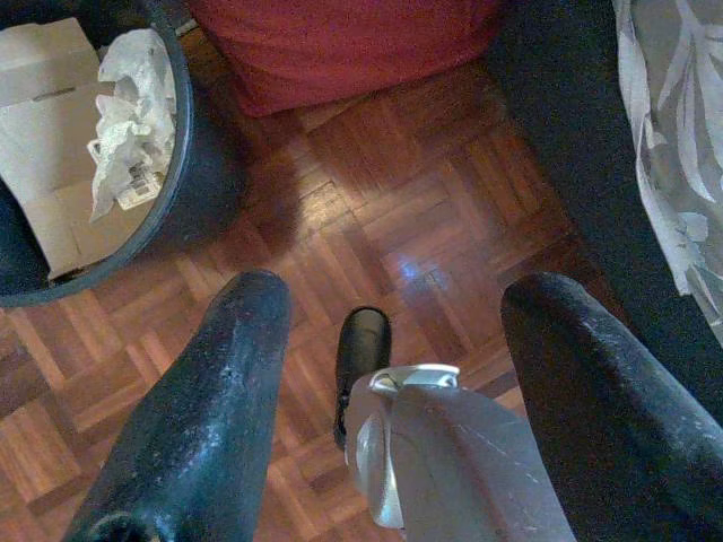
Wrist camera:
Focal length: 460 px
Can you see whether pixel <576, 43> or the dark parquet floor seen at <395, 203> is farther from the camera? dark parquet floor seen at <395, 203>
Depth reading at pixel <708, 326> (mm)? 429
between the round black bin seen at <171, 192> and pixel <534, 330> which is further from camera round black bin seen at <171, 192>
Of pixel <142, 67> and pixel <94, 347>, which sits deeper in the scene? pixel <94, 347>
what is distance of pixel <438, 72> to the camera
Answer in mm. 614
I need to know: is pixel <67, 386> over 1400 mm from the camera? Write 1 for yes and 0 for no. 0
